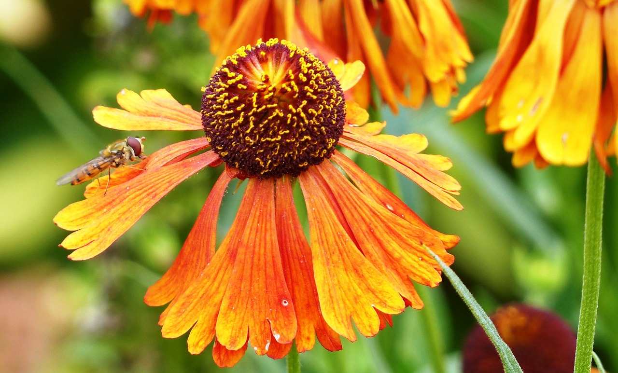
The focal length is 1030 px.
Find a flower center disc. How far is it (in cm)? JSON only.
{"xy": [273, 110], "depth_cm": 12.0}
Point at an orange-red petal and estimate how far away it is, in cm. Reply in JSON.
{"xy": [240, 285], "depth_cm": 11.4}
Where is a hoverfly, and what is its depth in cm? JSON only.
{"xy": [106, 160], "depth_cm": 13.2}
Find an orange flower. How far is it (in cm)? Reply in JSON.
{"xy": [267, 231], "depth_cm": 11.8}
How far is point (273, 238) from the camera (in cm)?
11.8
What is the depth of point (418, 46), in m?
0.16
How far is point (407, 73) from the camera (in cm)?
16.2
